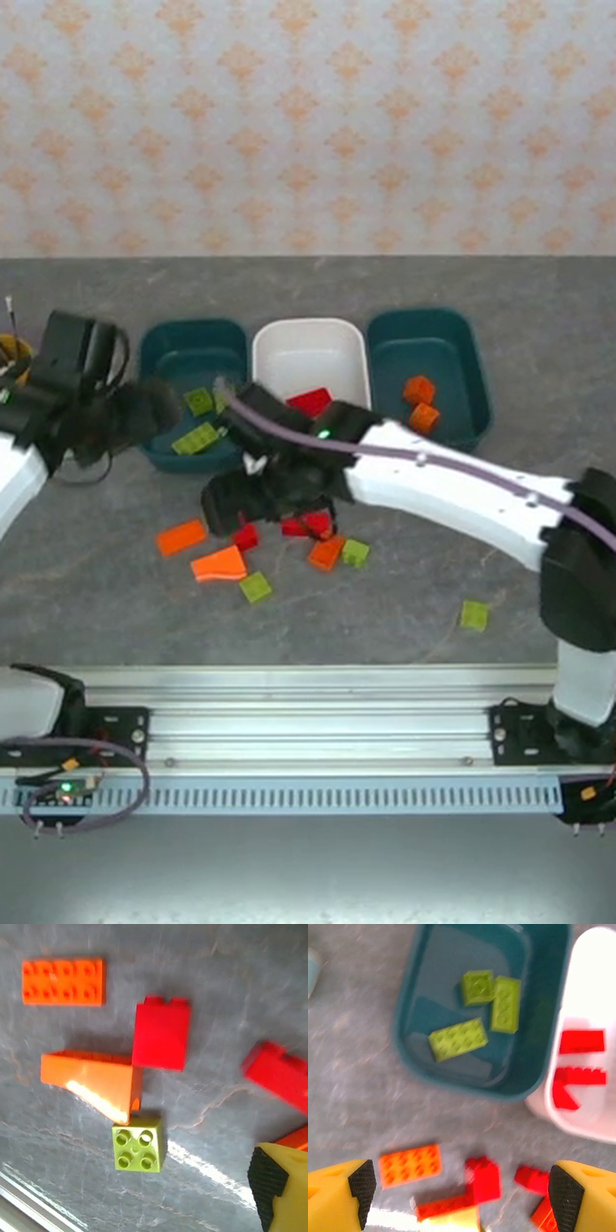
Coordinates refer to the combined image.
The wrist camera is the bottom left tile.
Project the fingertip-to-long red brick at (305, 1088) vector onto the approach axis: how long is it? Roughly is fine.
~7 cm.
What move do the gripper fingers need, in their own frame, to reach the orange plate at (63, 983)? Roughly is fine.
4 cm to the left, 2 cm up, 15 cm forward.
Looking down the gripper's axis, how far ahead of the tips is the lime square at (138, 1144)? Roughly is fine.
~9 cm.
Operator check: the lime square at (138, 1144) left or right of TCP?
Right.
